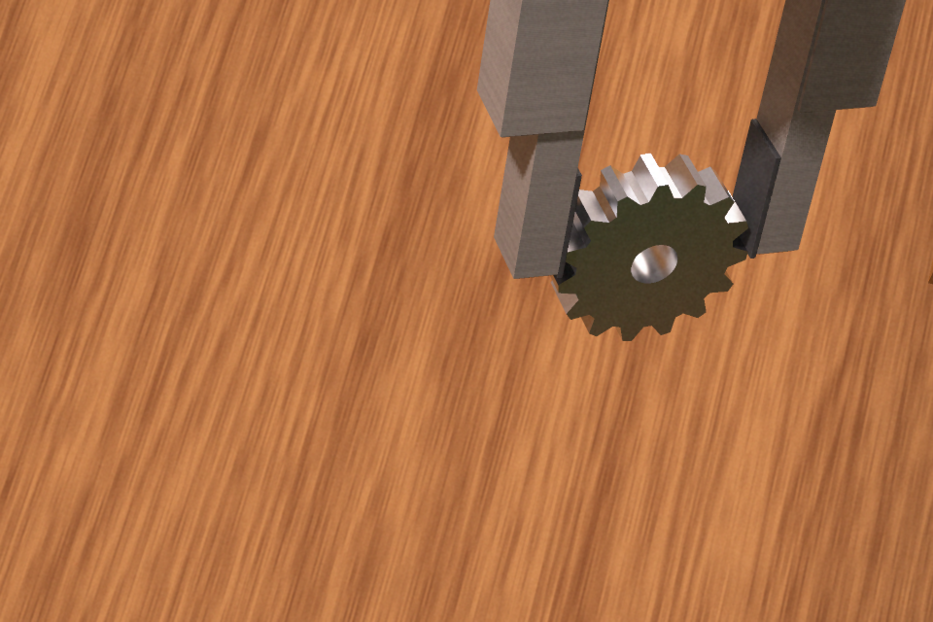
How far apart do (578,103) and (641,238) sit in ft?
0.19

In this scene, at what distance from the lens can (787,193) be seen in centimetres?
64.9

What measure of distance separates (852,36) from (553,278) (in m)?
0.11

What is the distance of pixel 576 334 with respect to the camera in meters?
1.98

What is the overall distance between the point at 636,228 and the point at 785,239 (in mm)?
47

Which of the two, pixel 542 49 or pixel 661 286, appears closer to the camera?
pixel 542 49

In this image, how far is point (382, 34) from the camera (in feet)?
6.86

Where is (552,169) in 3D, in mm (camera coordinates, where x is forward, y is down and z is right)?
(617, -37, 23)

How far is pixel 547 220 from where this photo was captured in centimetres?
62.9

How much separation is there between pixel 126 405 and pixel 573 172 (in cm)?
137.7

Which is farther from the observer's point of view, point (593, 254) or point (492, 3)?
point (593, 254)

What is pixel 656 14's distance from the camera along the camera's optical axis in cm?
210.0

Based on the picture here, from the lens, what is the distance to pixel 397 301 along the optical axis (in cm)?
199.3

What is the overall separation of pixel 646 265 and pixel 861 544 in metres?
1.29

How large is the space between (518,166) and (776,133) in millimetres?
73

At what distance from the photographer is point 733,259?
663 millimetres

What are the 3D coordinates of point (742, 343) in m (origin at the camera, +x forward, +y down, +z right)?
(1.979, 0.027, 0.232)

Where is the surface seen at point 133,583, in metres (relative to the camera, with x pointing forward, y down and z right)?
(1.898, 0.220, -0.269)

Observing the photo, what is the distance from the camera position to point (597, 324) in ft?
2.18

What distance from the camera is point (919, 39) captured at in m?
2.09

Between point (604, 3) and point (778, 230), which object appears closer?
point (604, 3)
